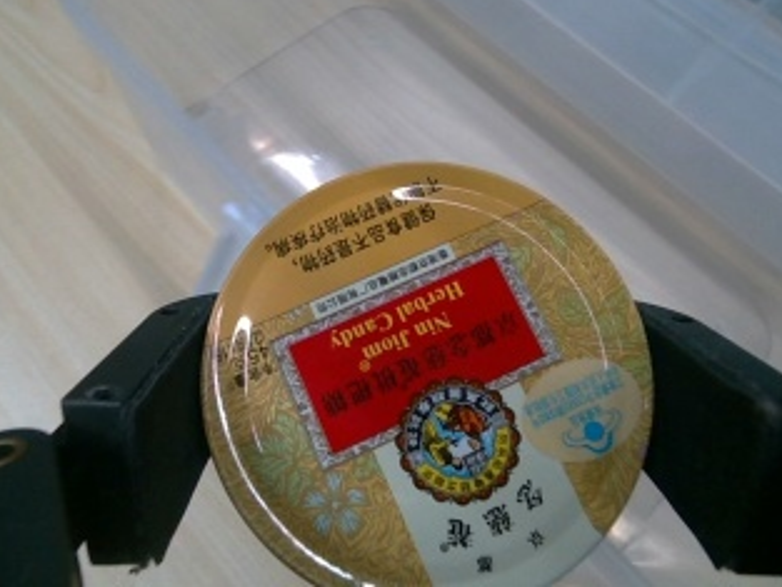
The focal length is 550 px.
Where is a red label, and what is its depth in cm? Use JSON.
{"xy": [448, 330], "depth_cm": 8.0}
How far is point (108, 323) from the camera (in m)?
0.25
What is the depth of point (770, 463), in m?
0.07
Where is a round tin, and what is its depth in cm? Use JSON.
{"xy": [430, 375], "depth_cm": 7.9}
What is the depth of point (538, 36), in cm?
33.8
